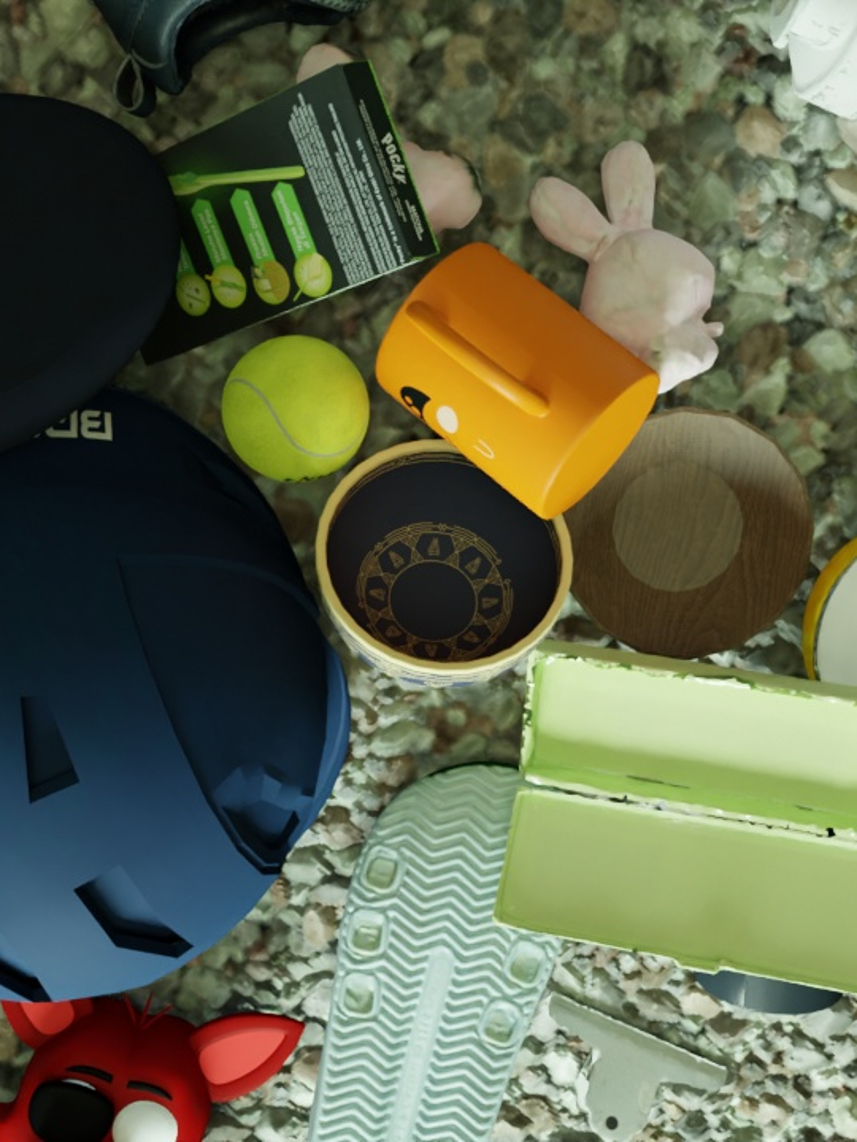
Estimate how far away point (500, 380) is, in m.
0.569
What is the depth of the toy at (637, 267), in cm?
64.7
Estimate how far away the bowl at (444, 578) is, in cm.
65.8
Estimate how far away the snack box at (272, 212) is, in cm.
61.6
